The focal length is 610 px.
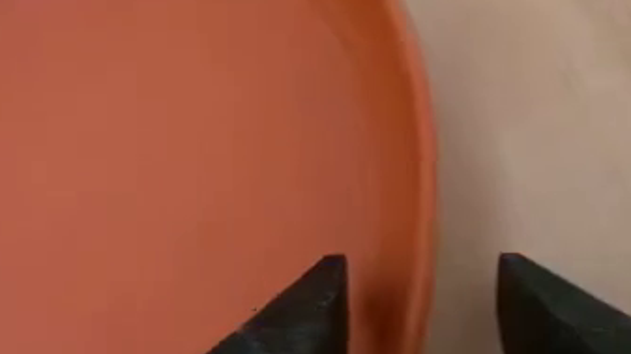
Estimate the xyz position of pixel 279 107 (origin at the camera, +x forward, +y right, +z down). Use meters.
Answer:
(0.130, -0.007, -0.015)

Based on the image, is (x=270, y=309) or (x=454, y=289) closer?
(x=270, y=309)

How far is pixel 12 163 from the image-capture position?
0.164 metres

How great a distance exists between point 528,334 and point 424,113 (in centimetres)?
3.8

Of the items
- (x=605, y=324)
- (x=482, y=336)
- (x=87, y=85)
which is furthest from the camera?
(x=87, y=85)

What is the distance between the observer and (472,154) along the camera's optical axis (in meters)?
0.118

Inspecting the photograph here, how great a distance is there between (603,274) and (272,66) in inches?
3.10

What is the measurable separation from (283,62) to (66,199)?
0.065 meters

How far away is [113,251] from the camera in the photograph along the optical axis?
0.142m

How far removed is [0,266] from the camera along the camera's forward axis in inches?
6.14

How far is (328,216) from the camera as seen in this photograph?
0.117 metres

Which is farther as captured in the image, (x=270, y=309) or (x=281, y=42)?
(x=281, y=42)

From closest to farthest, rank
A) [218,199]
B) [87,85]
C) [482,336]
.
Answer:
1. [482,336]
2. [218,199]
3. [87,85]

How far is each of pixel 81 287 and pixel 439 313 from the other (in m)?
0.082

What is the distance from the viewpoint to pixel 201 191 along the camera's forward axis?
0.444 feet

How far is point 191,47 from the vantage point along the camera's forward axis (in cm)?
14.6

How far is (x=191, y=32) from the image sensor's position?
146 mm

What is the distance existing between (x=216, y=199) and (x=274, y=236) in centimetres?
1.8

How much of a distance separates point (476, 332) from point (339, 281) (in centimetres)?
3.2

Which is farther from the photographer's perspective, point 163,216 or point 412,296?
point 163,216

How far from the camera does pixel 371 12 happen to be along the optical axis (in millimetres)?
114

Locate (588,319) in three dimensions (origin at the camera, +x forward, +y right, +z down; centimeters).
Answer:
(7.5, 3.5, 1.8)

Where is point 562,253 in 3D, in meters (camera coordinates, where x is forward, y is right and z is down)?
(0.104, 0.044, 0.014)
